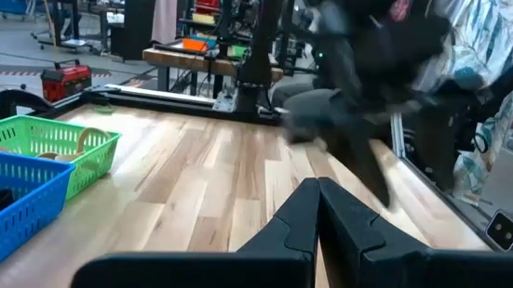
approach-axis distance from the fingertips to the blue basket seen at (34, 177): 0.20 meters
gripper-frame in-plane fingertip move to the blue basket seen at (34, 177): 0.30 meters to the left, 0.10 meters down
